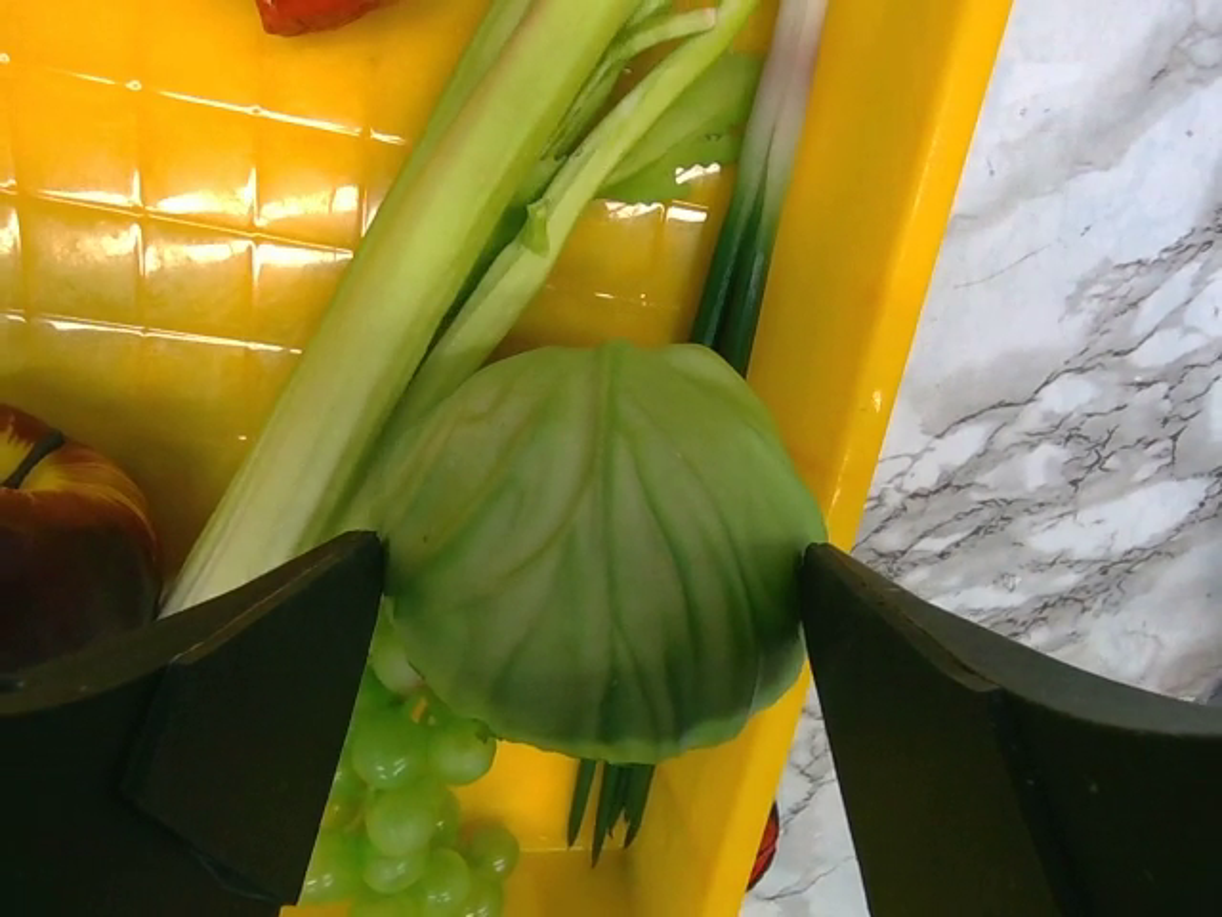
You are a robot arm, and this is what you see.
[INFO] the cabbage breadth (inches): 3.3
[INFO] closest between the grapes and the yellow tray: yellow tray
[INFO] deeper object, the cabbage vs the leek: leek
